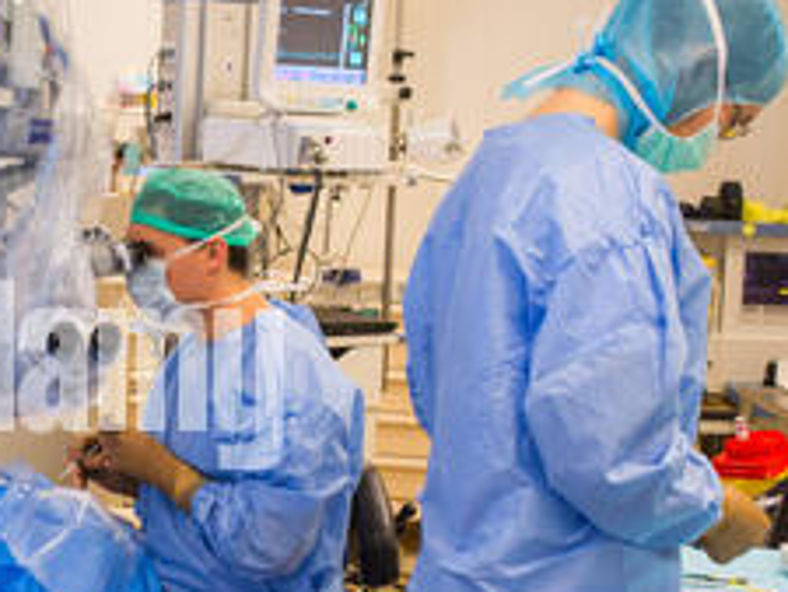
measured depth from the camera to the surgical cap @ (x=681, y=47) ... 2.04 m
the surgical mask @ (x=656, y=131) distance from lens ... 2.07 m
